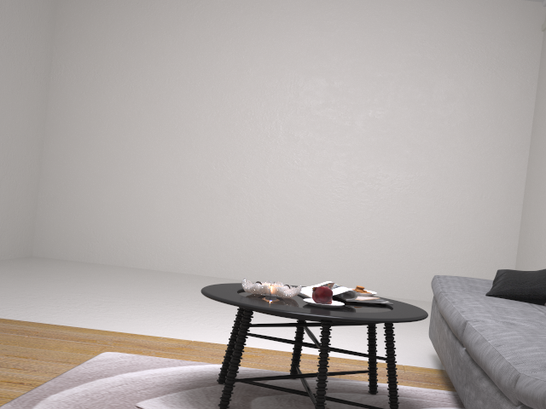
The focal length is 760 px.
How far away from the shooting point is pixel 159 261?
8.11 metres

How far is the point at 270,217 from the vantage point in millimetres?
7976

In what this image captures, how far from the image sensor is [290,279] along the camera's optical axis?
7.94 m

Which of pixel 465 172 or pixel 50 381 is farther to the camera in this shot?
pixel 465 172

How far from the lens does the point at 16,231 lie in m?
7.86

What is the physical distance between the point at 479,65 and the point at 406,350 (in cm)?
406

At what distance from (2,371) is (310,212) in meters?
4.96

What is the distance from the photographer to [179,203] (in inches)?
318

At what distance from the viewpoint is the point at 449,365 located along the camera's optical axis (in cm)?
341

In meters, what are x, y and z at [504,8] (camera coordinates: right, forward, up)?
(2.39, 7.71, 2.03)

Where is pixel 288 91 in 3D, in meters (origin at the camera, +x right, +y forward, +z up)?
(0.17, 7.97, 1.18)

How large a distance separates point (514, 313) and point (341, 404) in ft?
2.90

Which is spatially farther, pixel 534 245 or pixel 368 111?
pixel 368 111

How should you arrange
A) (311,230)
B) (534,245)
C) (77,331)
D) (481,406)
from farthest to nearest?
(311,230)
(534,245)
(77,331)
(481,406)

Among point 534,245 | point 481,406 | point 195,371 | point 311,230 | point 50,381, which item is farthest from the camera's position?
point 311,230

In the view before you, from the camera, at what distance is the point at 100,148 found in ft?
26.9

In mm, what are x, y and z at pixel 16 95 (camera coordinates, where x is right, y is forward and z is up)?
(-2442, 7571, 1044)

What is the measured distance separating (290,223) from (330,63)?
172 centimetres

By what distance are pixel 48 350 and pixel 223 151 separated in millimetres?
4549

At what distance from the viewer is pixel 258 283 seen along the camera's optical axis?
317cm

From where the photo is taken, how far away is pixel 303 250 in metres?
7.93

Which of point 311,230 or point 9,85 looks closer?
point 9,85

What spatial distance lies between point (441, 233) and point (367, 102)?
1.57 m
